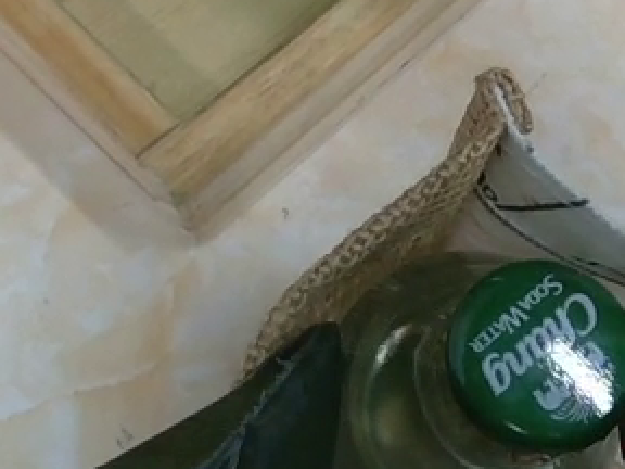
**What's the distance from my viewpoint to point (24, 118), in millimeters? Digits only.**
302

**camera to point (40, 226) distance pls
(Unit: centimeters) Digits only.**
29.2

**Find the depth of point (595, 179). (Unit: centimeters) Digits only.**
29.7

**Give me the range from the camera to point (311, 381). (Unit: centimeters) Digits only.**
12.5

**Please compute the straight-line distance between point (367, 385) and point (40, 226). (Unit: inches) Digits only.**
7.0

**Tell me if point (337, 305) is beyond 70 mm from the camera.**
yes

